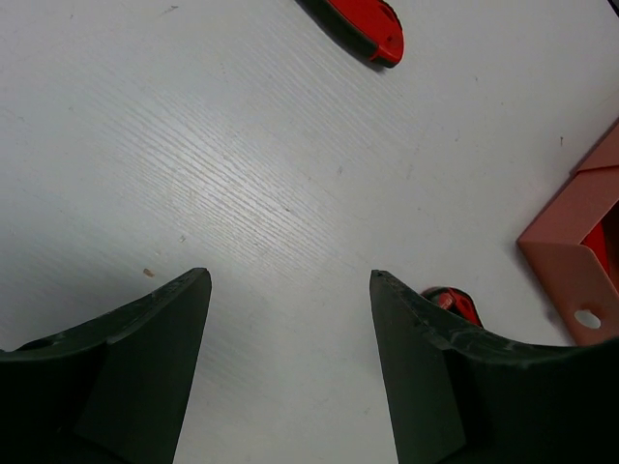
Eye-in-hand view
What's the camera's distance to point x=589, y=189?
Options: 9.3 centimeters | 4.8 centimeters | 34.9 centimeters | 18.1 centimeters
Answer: 34.9 centimeters
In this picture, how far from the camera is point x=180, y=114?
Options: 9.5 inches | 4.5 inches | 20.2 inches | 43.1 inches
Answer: 9.5 inches
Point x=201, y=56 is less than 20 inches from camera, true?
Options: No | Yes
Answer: Yes
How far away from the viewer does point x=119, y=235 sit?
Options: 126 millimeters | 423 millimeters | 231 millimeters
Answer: 231 millimeters
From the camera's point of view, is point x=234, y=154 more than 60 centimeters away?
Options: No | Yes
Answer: No
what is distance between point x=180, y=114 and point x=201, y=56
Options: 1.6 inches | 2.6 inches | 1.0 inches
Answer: 1.6 inches
